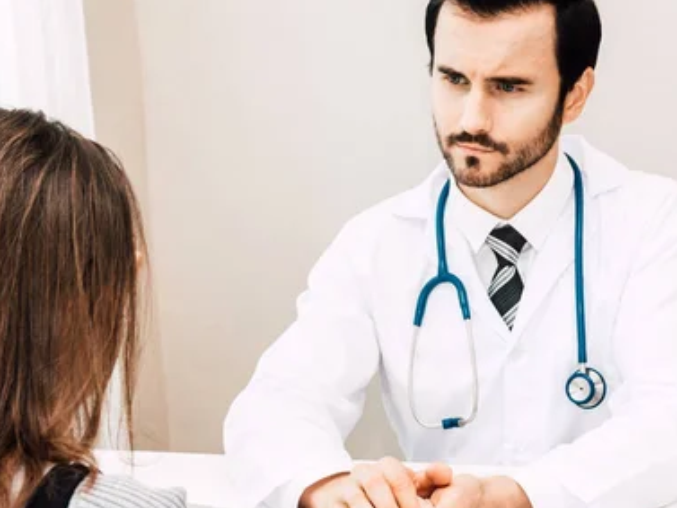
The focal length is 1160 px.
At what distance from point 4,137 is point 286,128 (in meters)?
1.70

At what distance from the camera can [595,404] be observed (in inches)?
70.3

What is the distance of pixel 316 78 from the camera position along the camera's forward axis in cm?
256

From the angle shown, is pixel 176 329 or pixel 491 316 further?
pixel 176 329

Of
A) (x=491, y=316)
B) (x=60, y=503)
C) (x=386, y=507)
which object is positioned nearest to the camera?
(x=60, y=503)

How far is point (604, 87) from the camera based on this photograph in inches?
96.0

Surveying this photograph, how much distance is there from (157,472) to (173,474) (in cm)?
2

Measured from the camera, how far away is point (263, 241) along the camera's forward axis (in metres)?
2.65

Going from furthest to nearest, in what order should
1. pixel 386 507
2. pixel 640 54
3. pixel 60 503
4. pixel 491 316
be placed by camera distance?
1. pixel 640 54
2. pixel 491 316
3. pixel 386 507
4. pixel 60 503

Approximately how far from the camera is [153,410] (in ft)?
8.93

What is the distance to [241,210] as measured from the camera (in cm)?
265

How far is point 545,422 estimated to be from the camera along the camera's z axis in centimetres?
184

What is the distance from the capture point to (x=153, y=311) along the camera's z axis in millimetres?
2743

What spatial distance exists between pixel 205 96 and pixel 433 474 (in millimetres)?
1437

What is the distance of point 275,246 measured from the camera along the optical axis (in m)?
2.64

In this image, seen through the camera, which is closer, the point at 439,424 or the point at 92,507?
the point at 92,507

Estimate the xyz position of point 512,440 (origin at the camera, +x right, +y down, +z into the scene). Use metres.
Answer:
(0.28, 0.30, 1.86)

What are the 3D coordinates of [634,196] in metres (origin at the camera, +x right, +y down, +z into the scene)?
(0.48, -0.09, 1.91)

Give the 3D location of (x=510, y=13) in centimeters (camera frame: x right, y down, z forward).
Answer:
(27, -38, 186)

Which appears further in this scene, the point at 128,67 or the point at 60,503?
the point at 128,67

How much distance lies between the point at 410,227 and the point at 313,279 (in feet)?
0.61

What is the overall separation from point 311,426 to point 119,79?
1.24 m

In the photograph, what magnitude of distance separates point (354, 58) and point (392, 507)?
1403 mm
